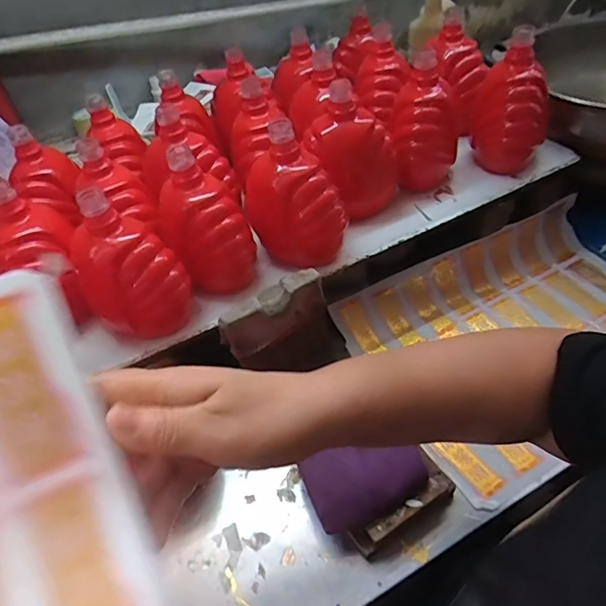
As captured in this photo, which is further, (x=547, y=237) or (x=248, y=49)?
(x=248, y=49)

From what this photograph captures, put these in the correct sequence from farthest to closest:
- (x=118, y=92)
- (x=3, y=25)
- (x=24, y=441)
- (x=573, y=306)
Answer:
(x=118, y=92)
(x=3, y=25)
(x=573, y=306)
(x=24, y=441)

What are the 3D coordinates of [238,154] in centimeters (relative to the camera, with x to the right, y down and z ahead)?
(-8.7, -19.9, 63.6)

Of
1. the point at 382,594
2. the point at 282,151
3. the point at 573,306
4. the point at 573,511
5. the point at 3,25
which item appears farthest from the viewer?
the point at 3,25

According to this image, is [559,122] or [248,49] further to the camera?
[248,49]

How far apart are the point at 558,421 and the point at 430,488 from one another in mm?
179

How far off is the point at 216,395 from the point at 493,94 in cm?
59.2

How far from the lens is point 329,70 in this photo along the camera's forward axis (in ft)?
2.073

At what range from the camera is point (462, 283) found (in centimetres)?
68.9

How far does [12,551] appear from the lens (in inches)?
8.77

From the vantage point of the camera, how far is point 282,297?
20.89 inches

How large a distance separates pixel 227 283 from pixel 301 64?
0.387 metres

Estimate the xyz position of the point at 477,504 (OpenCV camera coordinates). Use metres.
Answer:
(0.179, 0.208, 0.489)

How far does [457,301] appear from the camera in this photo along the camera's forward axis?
69.9 centimetres

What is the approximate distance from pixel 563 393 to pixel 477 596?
5.99 inches

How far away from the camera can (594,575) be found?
0.806 feet

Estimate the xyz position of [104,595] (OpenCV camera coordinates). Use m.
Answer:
(-0.091, 0.135, 0.219)

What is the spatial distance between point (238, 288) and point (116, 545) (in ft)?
1.210

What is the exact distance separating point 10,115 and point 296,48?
509mm

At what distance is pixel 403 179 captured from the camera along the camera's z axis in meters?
0.660

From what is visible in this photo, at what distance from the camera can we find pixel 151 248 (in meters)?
0.480

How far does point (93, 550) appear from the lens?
0.743ft

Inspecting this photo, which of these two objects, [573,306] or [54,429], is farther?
[573,306]
